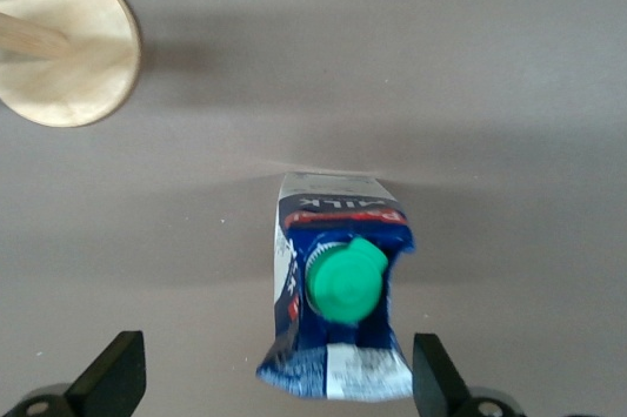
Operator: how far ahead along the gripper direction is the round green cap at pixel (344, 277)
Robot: Approx. 0.022m.
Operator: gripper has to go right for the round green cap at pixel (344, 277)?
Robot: Yes.
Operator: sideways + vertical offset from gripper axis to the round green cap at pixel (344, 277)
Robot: 0.025m to the right, 0.024m up.
